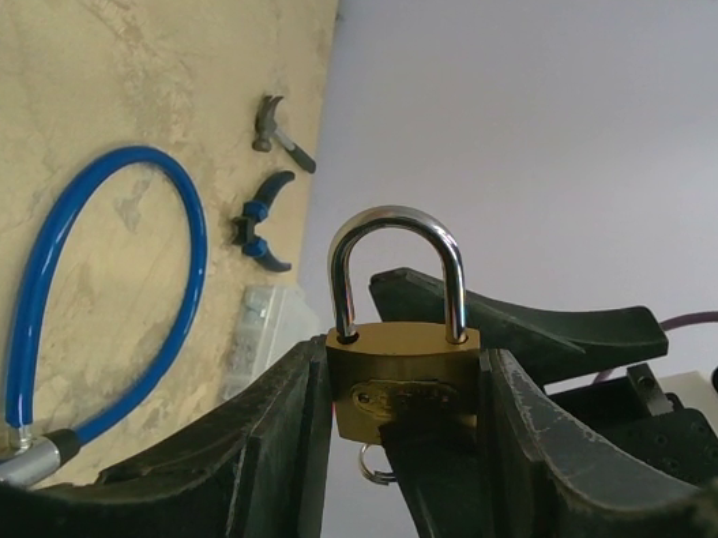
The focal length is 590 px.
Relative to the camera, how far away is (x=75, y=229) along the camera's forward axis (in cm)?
39.1

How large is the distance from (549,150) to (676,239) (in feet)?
0.669

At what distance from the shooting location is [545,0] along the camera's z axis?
2.687ft

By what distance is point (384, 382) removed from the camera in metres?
0.137

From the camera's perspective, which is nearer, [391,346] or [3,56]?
[391,346]

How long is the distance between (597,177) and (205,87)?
50.6 cm

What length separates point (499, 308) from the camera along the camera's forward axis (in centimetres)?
19.4

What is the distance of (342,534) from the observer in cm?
76.1

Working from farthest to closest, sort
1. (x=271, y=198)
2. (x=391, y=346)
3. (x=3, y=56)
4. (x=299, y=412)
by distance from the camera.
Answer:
(x=271, y=198) > (x=3, y=56) > (x=391, y=346) > (x=299, y=412)

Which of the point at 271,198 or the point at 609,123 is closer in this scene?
the point at 271,198

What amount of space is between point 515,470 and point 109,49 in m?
0.408

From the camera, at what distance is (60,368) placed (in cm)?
39.1

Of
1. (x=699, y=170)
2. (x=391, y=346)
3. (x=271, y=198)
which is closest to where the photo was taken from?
(x=391, y=346)

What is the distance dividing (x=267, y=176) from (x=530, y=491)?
0.617 meters

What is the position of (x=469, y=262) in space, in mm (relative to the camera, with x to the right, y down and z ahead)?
(148, -9, 767)

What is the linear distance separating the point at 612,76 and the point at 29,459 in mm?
776

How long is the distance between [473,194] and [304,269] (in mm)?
252

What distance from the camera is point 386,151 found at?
0.826 metres

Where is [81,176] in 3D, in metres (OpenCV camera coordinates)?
(-0.169, -0.057, 0.385)

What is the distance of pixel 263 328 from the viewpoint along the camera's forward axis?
2.028 ft

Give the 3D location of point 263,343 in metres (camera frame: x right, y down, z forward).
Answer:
(-0.094, 0.076, 0.615)

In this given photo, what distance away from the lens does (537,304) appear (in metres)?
0.736

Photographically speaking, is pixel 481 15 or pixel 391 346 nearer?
pixel 391 346
